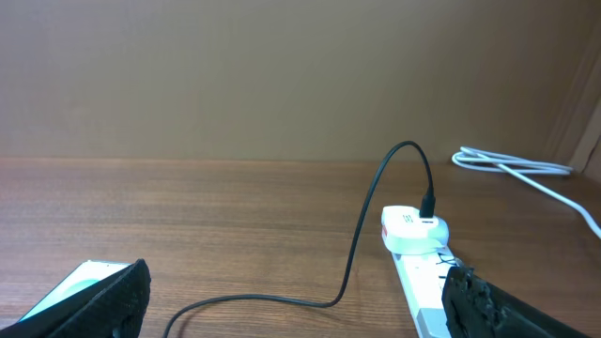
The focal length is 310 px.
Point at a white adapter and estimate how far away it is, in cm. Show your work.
Pixel: (414, 235)
Opposite edges: (382, 230), (447, 230)
Apparent span = 447 - 382 = 65 px
Physical span ~ 7.1 cm
Depth = focal length * physical span / apparent span = 310 * 7.1 / 65 = 33.9 cm
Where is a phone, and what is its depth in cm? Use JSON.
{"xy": [92, 270], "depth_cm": 34.6}
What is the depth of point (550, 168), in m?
0.596
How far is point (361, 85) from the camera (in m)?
0.587
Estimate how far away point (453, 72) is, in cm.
57.4
